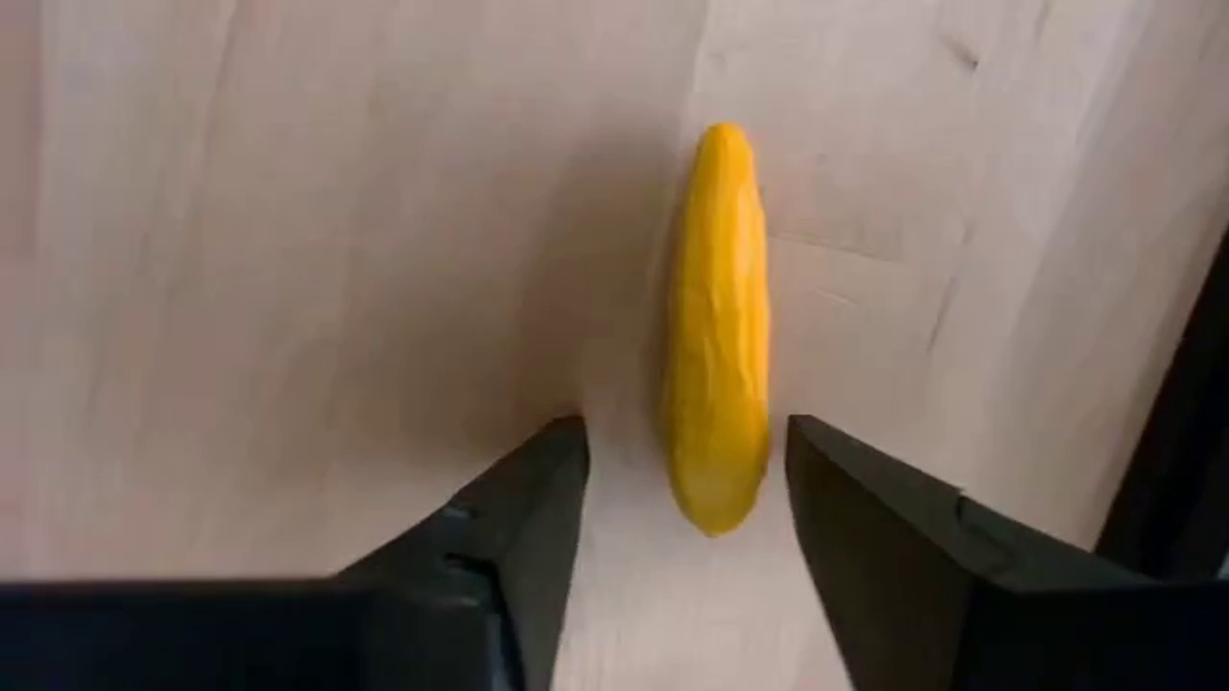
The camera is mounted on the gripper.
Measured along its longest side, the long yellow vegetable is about 62mm.
